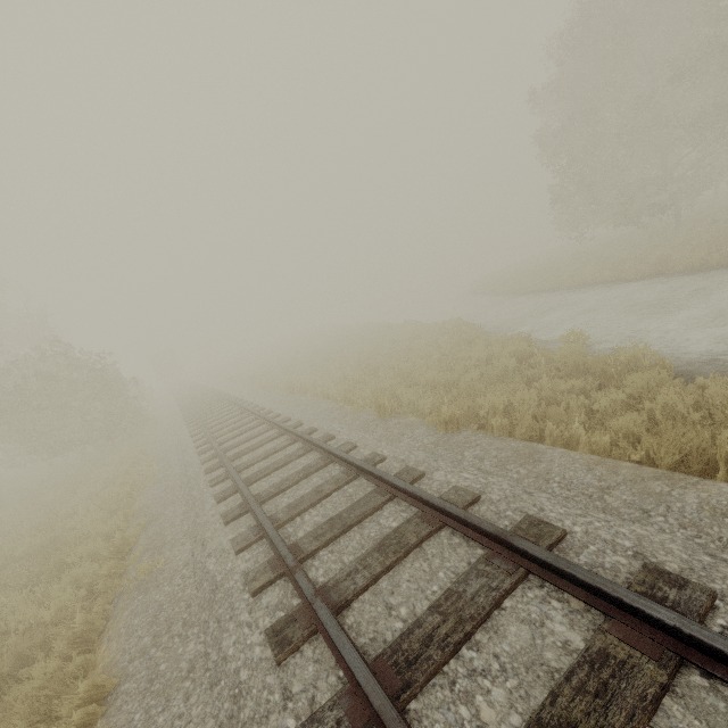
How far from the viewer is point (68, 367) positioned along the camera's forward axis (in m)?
16.8

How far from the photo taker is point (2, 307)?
89.8 ft

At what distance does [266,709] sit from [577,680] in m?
2.15

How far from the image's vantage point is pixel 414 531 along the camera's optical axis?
3.86m

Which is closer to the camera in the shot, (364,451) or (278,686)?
(278,686)

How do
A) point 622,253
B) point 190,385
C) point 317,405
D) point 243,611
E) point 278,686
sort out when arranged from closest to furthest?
point 278,686 < point 243,611 < point 317,405 < point 622,253 < point 190,385

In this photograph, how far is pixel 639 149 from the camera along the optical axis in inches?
926

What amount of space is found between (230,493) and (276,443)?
84.1 inches

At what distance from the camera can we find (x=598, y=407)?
565 cm

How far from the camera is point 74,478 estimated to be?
13.4 m

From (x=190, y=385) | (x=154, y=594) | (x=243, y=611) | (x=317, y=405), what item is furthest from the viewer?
(x=190, y=385)

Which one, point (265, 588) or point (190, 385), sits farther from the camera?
point (190, 385)

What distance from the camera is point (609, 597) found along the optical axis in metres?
2.38

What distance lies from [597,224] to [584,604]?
1048 inches

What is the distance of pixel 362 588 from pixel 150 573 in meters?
3.80

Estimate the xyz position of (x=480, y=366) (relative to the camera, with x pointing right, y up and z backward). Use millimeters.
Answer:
(3213, -78, -10031)

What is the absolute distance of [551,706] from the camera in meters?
2.05

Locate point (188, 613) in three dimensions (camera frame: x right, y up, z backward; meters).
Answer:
(-2.03, -2.89, -4.21)

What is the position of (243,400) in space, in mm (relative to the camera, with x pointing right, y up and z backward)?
(-5154, -1588, -15633)

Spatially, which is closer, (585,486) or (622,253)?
(585,486)
